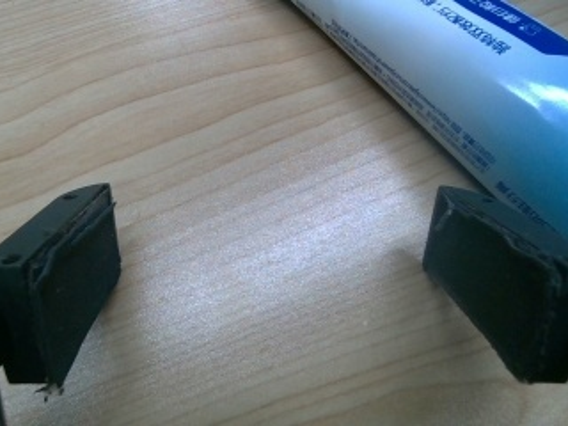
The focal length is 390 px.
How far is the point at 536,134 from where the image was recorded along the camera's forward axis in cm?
9.7

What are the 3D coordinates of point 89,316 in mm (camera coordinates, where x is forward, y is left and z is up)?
(77, 41, -22)

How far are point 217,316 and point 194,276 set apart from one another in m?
0.012

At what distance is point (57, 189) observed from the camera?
4.20 inches

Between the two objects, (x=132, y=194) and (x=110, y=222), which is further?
(x=132, y=194)

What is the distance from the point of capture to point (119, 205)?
0.107 metres

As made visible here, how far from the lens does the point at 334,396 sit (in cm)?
9.3

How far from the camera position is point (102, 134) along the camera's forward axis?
0.378 ft

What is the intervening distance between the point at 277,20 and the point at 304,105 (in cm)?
4.0

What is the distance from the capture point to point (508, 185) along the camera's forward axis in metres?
0.105

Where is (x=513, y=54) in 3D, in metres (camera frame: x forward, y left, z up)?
(0.100, -0.056, 0.039)

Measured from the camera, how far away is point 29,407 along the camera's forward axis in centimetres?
8.4

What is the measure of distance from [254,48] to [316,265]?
0.264 feet

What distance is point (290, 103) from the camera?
0.417ft

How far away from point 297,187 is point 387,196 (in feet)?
0.088

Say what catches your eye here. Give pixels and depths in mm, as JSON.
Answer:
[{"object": "tube", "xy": [494, 98], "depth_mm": 101}]

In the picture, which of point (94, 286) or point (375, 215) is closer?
point (94, 286)

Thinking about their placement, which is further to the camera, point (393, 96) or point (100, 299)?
point (393, 96)
